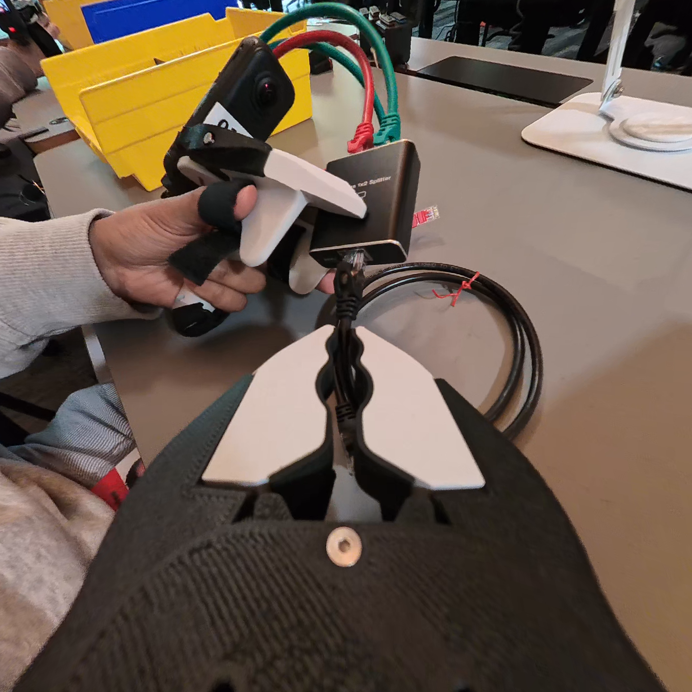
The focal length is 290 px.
Operator: does the switch at (378, 202) sit closer to the lens than the table at (561, 232) does
Robot: yes
Operator: What depth does the camera see the point at (345, 691) at (centimeters)? Roughly is fine.
Robot: It's 4 centimeters away.
Operator: quick check: the point at (554, 155) or the point at (368, 377) closer to cam?
Robot: Should be the point at (368, 377).
Operator: The point at (48, 34) nearer to the lens than the point at (425, 403)?
Robot: no
Operator: The point at (316, 146) vs the point at (225, 162), which is nearer the lens?
Robot: Going with the point at (225, 162).
